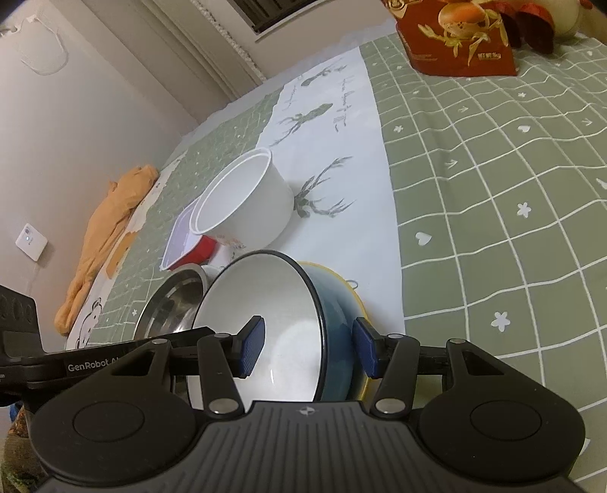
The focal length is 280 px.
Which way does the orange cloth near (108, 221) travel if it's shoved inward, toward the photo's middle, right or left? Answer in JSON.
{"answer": "right"}

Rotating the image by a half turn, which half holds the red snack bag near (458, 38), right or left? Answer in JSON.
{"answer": "left"}

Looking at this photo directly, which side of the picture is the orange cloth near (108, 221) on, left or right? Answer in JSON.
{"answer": "left"}

